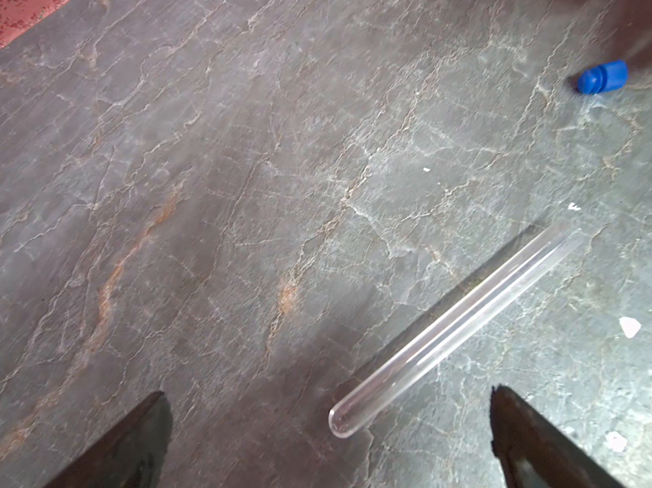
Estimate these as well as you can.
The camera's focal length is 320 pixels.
Q1. Scanning the photo bottom row first and moving up, which gets encountered later, the blue stopper or the test tube?
A1. The blue stopper.

Q2. A scan reads the image's pixels row by row starting from the bottom. Which does it reach first, the blue stopper or the test tube?
A2. The test tube.

